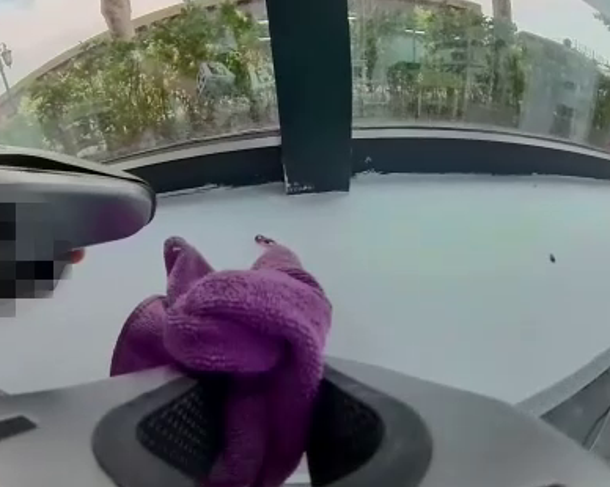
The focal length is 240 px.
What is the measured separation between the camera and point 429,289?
158 millimetres

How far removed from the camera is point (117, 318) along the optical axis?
14.2 cm

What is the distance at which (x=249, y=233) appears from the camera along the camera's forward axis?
21.8cm

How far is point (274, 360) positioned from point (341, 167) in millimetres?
212

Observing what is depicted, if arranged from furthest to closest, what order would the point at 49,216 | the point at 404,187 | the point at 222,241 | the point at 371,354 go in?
1. the point at 404,187
2. the point at 222,241
3. the point at 371,354
4. the point at 49,216

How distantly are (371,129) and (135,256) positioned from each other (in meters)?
0.317

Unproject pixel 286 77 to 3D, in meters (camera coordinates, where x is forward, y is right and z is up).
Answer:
(0.188, -0.013, 0.150)

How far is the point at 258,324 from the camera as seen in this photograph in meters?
0.075

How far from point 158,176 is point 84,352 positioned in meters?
0.233

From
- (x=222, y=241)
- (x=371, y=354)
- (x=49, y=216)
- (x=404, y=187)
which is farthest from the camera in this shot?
(x=404, y=187)

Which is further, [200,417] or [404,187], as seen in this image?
[404,187]

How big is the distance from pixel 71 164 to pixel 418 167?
352 millimetres

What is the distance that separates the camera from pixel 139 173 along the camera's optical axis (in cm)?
26.4

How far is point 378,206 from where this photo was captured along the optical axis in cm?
24.4

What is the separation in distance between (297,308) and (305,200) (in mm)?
189

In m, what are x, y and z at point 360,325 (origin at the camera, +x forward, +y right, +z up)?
(0.140, 0.034, -0.049)

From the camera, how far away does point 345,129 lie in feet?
0.725

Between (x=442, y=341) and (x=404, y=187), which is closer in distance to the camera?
(x=442, y=341)

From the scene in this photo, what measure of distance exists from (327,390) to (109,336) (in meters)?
0.154

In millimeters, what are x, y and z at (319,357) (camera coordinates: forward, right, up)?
(80, 6, -40)

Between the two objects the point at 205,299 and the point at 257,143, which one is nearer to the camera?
the point at 205,299

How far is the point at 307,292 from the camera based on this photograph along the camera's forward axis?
97 millimetres

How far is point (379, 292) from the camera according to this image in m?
0.159
